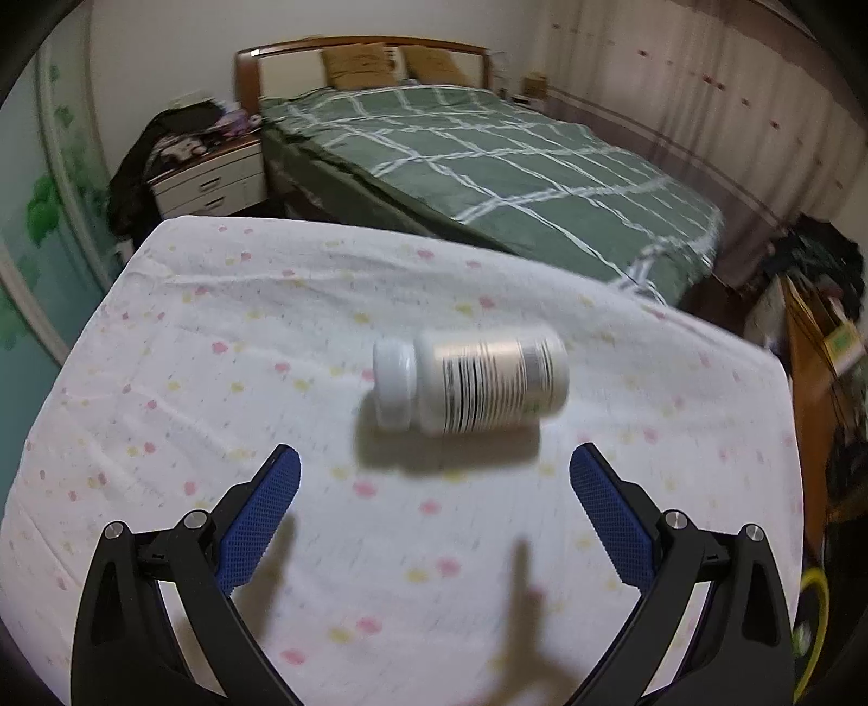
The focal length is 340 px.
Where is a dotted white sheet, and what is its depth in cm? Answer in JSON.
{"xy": [217, 379], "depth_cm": 16.3}
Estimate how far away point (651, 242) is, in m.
0.641
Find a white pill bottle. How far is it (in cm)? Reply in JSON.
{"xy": [470, 382], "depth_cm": 13.3}
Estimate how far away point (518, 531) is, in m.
0.133
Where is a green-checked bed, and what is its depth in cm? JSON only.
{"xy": [488, 158], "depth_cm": 92.5}
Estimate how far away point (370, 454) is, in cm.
15.0
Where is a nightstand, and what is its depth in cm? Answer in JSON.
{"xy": [211, 179], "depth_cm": 120.4}
